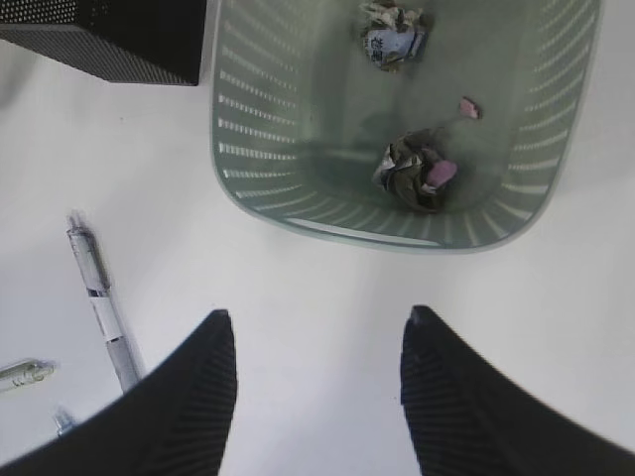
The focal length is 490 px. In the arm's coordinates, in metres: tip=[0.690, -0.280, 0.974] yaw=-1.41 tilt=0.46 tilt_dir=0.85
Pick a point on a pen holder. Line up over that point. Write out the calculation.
Pen holder: at (117, 40)
Going straight down, the gripper lands at: (397, 239)
Error right in the image ≈ -0.134 m
Error up in the image ≈ 0.106 m
Image right, in the arm's axes = (cos(yaw), sin(yaw)) = (cos(-1.41), sin(-1.41)) = (0.160, -0.987)
Image up, in the arm's axes = (-sin(yaw), cos(yaw)) = (0.987, 0.160)
Move = error right * image right + error up * image up = -0.134 * (0.160, -0.987) + 0.106 * (0.987, 0.160) = (0.083, 0.149) m
New position = tip + move = (0.690, -0.280) + (0.083, 0.149) = (0.773, -0.131) m
Length of the move = sqrt(0.083^2 + 0.149^2) = 0.171 m
Lined up to begin with (within 0.02 m)? 0.171 >= 0.02, so no
